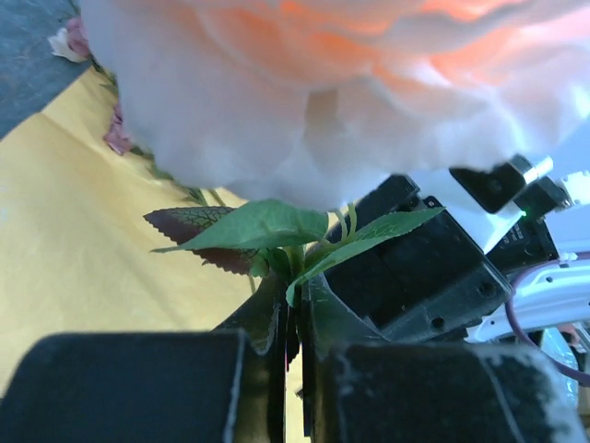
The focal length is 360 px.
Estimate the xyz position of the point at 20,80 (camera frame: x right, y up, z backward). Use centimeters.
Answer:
(-33.2, 16.8, -42.3)

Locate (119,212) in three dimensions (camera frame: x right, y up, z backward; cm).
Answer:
(-20.7, 1.1, -41.1)

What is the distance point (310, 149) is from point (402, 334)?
0.528 feet

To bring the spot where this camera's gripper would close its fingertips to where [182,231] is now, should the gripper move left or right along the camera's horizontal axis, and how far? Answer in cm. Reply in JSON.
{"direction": "left", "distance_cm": 3.7}

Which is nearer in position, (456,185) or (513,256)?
(456,185)

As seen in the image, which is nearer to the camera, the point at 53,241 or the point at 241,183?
the point at 241,183

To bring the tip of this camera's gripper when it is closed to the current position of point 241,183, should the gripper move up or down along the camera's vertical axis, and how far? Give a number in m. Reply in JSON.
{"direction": "up", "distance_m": 0.027}

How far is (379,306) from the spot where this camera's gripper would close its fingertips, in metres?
0.087

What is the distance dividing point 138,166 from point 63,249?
0.490 feet

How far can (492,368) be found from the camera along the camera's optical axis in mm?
32

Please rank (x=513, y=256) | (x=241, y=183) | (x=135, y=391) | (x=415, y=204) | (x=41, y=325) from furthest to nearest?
(x=41, y=325)
(x=513, y=256)
(x=415, y=204)
(x=241, y=183)
(x=135, y=391)

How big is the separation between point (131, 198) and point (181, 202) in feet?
0.205

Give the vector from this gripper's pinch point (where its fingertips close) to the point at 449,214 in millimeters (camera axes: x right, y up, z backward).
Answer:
(89, 23, -62)

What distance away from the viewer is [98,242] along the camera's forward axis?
380 millimetres

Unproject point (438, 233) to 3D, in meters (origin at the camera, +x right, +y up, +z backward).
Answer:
(0.080, -0.006, -0.208)

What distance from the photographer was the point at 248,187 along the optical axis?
7.5 cm

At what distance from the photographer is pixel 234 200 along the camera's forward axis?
538 mm

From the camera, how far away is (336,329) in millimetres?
79

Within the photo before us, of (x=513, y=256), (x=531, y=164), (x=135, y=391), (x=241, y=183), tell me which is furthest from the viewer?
(x=513, y=256)

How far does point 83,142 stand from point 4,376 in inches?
10.26

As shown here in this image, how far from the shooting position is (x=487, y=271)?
19.3 cm

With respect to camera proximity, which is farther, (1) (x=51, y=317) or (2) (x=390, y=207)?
(1) (x=51, y=317)

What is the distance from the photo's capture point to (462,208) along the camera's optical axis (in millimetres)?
223

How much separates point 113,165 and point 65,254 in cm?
13.4

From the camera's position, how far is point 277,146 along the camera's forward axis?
0.069m

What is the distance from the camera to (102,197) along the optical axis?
406 mm

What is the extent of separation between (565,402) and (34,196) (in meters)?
0.441
